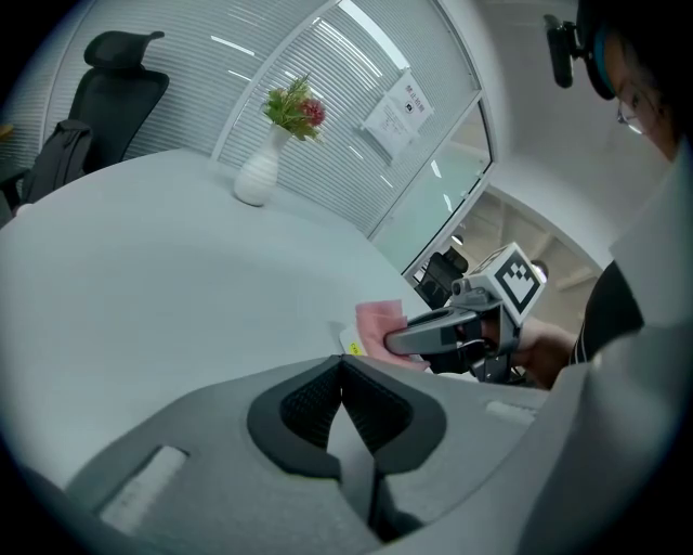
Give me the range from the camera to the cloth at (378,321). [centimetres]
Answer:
18.7 centimetres.
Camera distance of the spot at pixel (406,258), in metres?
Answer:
2.042 metres.
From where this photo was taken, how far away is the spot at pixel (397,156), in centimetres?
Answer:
97.5 centimetres.
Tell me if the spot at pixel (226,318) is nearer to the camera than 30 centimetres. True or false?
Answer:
True.
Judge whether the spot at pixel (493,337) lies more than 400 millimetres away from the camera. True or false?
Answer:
False.
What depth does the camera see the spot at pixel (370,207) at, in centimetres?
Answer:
117.7 centimetres.
